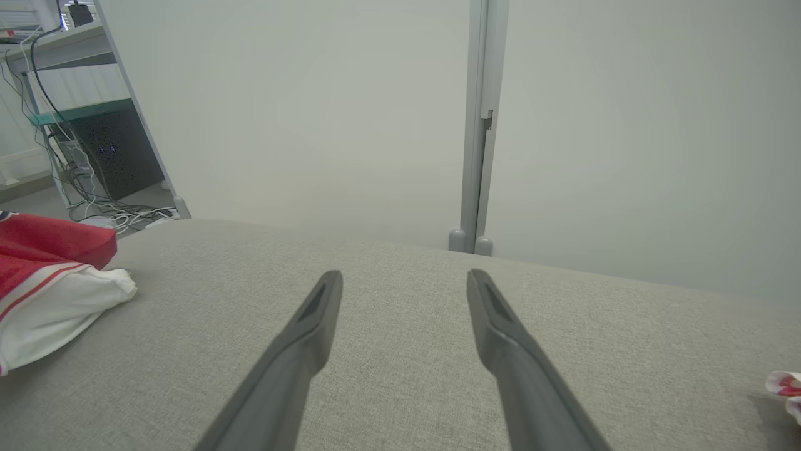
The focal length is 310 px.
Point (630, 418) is 0 millimeters above the bed.
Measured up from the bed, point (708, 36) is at 265 millimeters.
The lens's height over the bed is 203 millimeters.
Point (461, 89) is 193 millimeters above the bed.
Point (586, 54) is 241 millimeters above the bed.
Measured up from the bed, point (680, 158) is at 91 millimeters.
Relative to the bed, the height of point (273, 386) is 148 millimeters.
